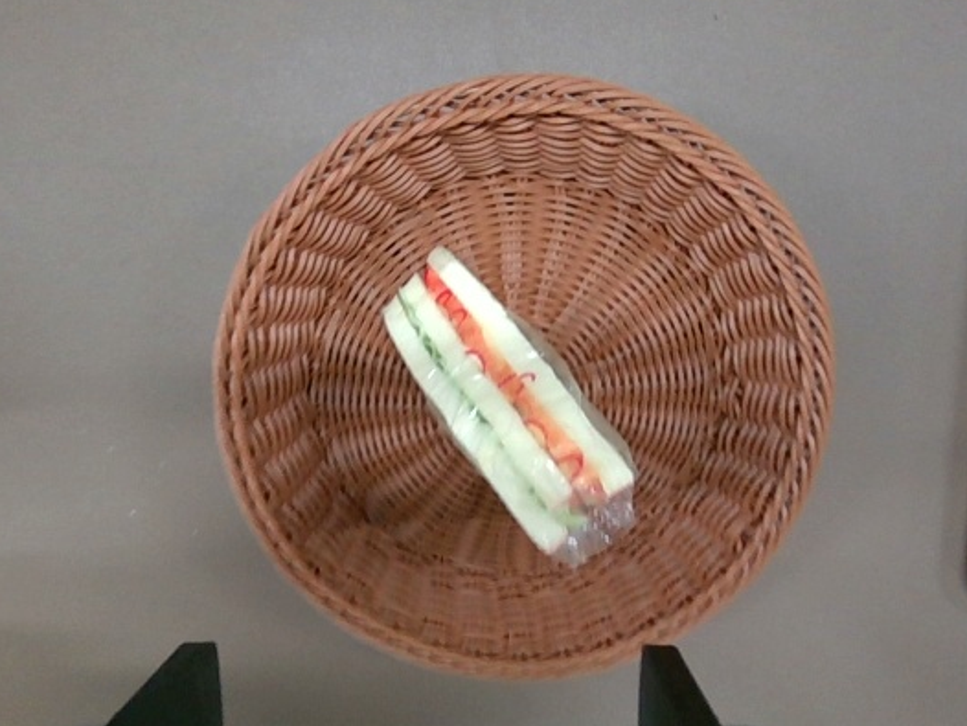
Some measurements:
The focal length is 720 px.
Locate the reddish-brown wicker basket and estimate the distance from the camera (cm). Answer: column 320, row 530, 37 cm
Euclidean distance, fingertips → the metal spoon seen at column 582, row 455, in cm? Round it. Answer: not in view
